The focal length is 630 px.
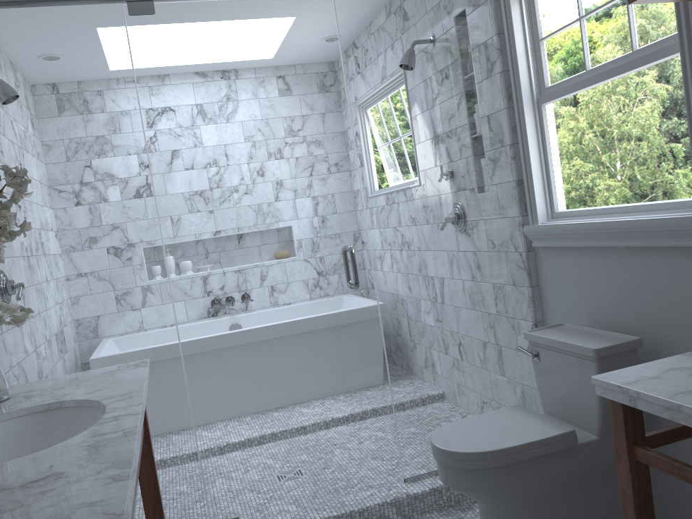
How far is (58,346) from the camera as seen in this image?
560 cm

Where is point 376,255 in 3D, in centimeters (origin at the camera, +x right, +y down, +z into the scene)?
(32, -4, 666)

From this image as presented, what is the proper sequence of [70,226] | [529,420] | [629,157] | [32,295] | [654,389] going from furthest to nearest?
[629,157]
[70,226]
[32,295]
[529,420]
[654,389]

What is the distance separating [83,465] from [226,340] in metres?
4.30

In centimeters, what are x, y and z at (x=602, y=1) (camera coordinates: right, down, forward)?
(556, -561, 1358)

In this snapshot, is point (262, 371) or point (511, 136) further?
point (262, 371)

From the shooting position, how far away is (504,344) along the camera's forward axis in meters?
5.32

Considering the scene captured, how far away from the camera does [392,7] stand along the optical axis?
7049 millimetres

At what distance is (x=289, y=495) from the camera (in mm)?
4286

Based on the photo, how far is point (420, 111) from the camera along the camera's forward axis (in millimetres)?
6448

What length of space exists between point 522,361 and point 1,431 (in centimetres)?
429

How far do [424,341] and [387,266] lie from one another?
0.94m

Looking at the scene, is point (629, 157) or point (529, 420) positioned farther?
point (629, 157)

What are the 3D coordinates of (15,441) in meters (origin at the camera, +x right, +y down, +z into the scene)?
(-0.92, 0.51, 1.75)

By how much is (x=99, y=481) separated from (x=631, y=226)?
1.82 m

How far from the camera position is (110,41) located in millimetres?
7119

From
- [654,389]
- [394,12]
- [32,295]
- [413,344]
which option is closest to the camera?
[654,389]

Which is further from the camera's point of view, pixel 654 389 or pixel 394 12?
pixel 394 12

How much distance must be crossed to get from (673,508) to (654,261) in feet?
2.95

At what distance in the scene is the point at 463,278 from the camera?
562 cm

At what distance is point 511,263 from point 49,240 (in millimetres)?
4422

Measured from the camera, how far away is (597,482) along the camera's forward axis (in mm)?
2202

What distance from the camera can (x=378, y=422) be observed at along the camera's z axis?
17.1 feet
